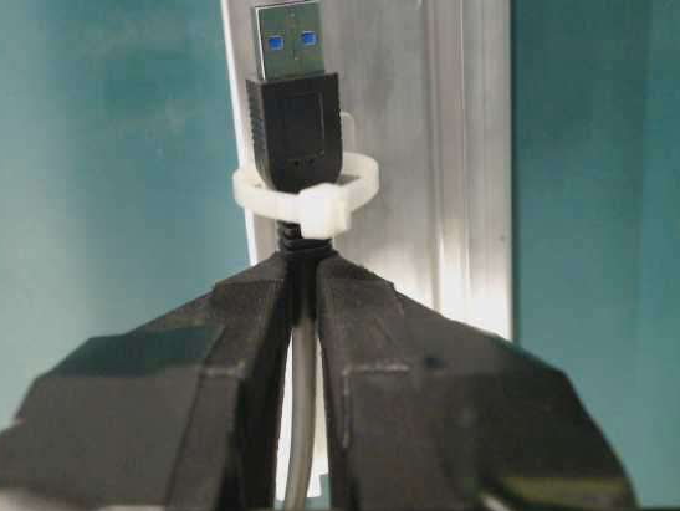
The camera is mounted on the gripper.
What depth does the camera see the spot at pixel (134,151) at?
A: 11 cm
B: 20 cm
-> B: 20 cm
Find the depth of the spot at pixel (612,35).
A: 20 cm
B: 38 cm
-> A: 20 cm
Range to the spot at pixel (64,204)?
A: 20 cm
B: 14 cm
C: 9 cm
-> A: 20 cm
